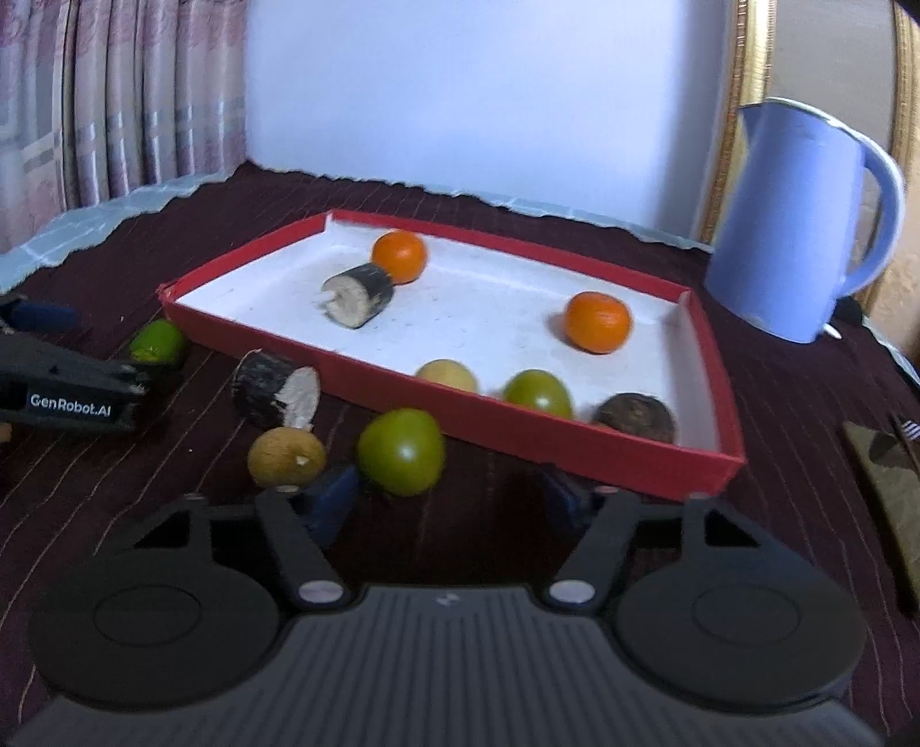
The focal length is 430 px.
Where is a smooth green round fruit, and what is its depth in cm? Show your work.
Location: (401, 450)
Edges: (357, 452), (445, 452)
Span in pixels = 445 - 357 = 88 px
Physical span ≈ 3.3 cm
Distance from the camera = focal length * physical span / span in pixels = 430 * 3.3 / 88 = 16.1 cm
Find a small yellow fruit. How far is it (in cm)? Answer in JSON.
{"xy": [286, 455], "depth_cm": 14.9}
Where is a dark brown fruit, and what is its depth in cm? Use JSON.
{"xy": [643, 416], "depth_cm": 17.8}
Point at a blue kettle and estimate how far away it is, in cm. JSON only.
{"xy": [781, 270], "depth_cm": 31.1}
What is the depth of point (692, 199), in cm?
70.5
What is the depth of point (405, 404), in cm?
18.7
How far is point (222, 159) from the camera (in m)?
1.079
